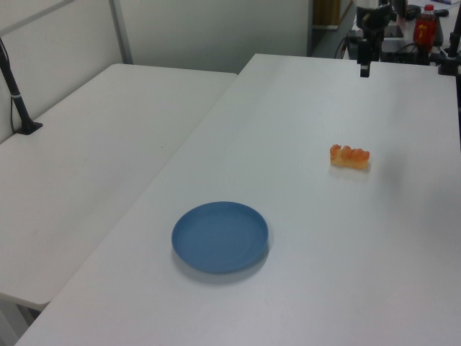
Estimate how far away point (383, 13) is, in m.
1.014
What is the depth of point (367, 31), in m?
1.042
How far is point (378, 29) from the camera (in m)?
1.035
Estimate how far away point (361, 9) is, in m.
1.041
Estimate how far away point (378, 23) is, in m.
1.025
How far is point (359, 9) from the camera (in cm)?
104.2
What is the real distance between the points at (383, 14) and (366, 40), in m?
0.064
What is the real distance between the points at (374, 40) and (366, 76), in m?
0.085
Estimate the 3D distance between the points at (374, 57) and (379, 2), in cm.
19.1
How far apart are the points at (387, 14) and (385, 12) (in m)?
0.009
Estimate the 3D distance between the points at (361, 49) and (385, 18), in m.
0.086
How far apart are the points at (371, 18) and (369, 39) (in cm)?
4.9
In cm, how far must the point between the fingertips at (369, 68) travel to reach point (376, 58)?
4.5
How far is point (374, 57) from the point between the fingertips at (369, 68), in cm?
4.5
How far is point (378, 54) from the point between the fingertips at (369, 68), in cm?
4.9
